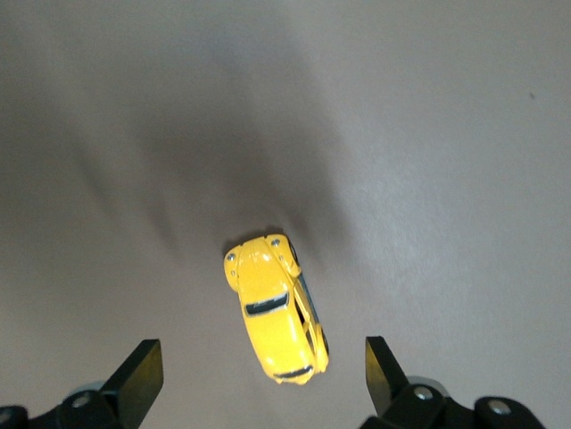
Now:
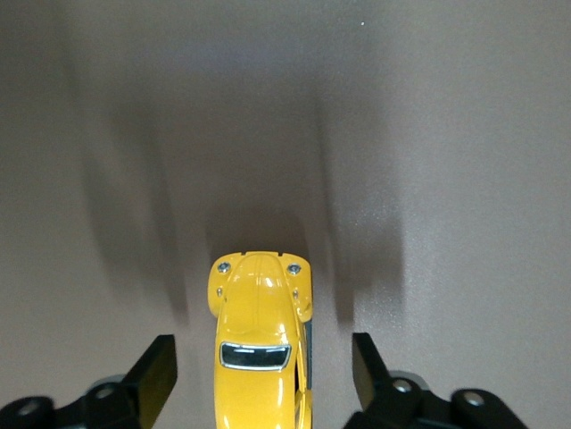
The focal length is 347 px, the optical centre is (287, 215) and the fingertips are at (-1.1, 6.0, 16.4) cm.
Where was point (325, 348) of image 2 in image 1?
[315, 290]
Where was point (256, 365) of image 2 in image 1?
[269, 309]
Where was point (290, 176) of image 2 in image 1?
[256, 184]
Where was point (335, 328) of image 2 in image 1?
[317, 275]
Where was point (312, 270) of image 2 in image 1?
[289, 240]
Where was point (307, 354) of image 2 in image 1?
[307, 299]
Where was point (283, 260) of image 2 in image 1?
[268, 240]
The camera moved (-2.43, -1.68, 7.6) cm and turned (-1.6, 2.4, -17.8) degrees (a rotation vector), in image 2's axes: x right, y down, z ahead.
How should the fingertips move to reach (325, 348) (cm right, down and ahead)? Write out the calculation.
Match in image 1: (315, 290)
Lens distortion: small
Without the rotation = (315, 290) rotated by (1.6, -2.4, 17.8) degrees = (278, 283)
Parallax in y = 283 - 348 = -65 px
Pixels from centre = 283 - 215 = 68 px
Depth = (focal length · move down - pixels from centre · move ahead) / parallax = (347 · (-1.68) - 68 · 7.6) / (-65) = (-582.96 - 516.8) / (-65) = -1099.76 / (-65) = 16.9 cm
Right of the camera = (x - centre x) · depth / focal length = (325 - 287) · 16.9 / 347 = 1.9 cm
Down from the camera = (y - centre y) · depth / focal length = (348 - 215) · 16.9 / 347 = 6.5 cm
Offset = (right, down, depth) - fingertips = (1.9, 6.5, 16.9) - (-1.1, 6.0, 16.4) = (3.0, 0.5, 0.5) cm
Between the fingers? maybe
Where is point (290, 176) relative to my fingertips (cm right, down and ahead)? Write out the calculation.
Match in image 1: (256, 184)
Lens distortion: small
Without the rotation = (256, 184) rotated by (1.6, -2.4, 17.8) degrees = (254, 164)
Parallax in x = 254 - 290 = -36 px
Pixels from centre = 254 - 287 = -33 px
Depth = (focal length · move right - pixels from centre · move ahead) / parallax = (347 · (-2.43) - (-33) · 7.6) / (-36) = (-843.21 - (-250.8)) / (-36) = -592.41 / (-36) = 16.5 cm
Right of the camera = (x - centre x) · depth / focal length = (290 - 287) · 16.5 / 347 = 0.1 cm
Down from the camera = (y - centre y) · depth / focal length = (176 - 215) · 16.5 / 347 = -1.9 cm
Offset = (right, down, depth) - fingertips = (0.1, -1.9, 16.5) - (-1.1, 6.0, 16.4) = (1.2, -7.9, 0.1) cm
Between the fingers? no
